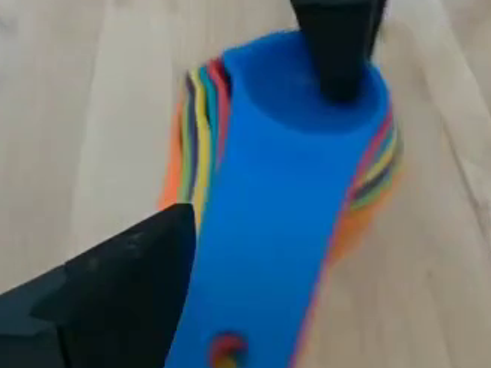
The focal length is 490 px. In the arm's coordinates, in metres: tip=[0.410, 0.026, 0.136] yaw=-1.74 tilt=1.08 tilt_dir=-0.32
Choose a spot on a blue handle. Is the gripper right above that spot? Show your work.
Blue handle: at (265, 267)
Where the gripper would land: (329, 257)
Gap right in the picture ≈ -0.015 m
Gap up in the picture ≈ -0.004 m
Picture right, in the arm's axes = (cos(yaw), sin(yaw)) = (cos(-1.74), sin(-1.74)) = (-0.168, -0.986)
Picture up, in the arm's axes = (-sin(yaw), cos(yaw)) = (0.986, -0.168)
Move = gap right × picture right + gap up × picture up = -0.015 × (-0.168, -0.986) + (-0.004) × (0.986, -0.168) = (-0.001, 0.015) m
Target = tip + move = (0.410, 0.026) + (-0.001, 0.015) = (0.409, 0.041) m
Distance to move = √((-0.001)² + 0.015²) = 0.015 m
Lined up (within 0.02 m)? 0.015 < 0.02, so yes
